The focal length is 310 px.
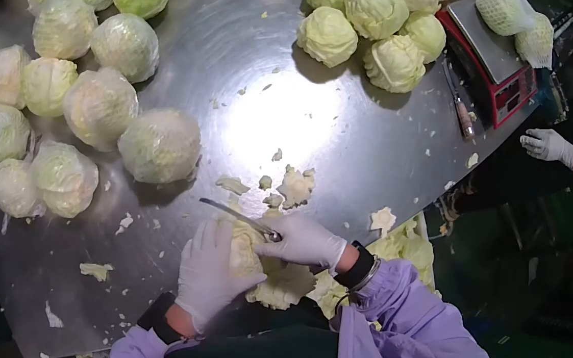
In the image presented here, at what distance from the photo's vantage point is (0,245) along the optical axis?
1.554 feet

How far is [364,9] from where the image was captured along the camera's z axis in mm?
502

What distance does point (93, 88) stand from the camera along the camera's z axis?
1.391 feet

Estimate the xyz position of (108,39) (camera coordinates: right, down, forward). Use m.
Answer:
(-0.316, -0.248, 0.458)

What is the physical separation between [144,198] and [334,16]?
1.647ft

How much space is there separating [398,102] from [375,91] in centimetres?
5.9

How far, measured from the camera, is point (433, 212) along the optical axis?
1.491 metres

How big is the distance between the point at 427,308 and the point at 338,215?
0.901 feet

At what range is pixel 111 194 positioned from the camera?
0.578 meters

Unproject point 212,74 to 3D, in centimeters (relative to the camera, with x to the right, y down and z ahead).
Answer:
(-14.7, -21.0, 59.8)

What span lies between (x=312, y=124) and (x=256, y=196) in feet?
0.587

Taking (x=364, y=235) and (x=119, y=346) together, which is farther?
(x=364, y=235)

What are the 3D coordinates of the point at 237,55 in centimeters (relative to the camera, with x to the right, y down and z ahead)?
(-9.6, -25.5, 60.9)

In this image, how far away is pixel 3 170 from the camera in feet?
1.329

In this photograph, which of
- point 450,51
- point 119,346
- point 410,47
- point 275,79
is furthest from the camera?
point 450,51

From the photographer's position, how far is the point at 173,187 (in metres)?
0.556

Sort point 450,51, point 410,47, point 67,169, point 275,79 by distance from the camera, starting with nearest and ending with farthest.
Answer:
point 67,169 < point 410,47 < point 275,79 < point 450,51

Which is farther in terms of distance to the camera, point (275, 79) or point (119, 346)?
point (275, 79)

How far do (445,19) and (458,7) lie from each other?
0.050 meters

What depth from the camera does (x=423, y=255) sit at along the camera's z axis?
2.567 feet

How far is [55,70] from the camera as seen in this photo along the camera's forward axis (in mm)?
446

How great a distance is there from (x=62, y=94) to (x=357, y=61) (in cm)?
60.6

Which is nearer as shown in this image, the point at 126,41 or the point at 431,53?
the point at 126,41
